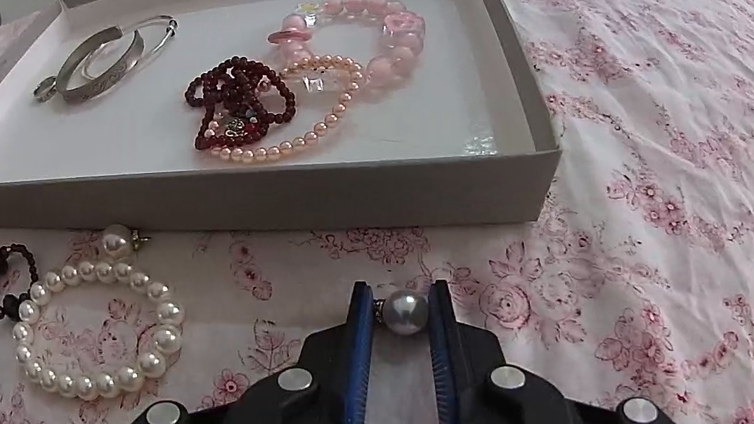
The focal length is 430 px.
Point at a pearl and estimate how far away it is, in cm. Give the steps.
Pixel: (403, 309)
Endpoints: (400, 335), (409, 290)
Size in the image = √((409 − 400)² + (335 − 290)²) = 46 px
True size ≈ 1.3 cm
Distance from the camera = focal length × true size ÷ size in the image = 430 × 1.3 ÷ 46 = 12.2 cm
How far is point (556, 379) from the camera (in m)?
0.11
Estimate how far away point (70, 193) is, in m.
0.12
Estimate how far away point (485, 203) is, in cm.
13.5
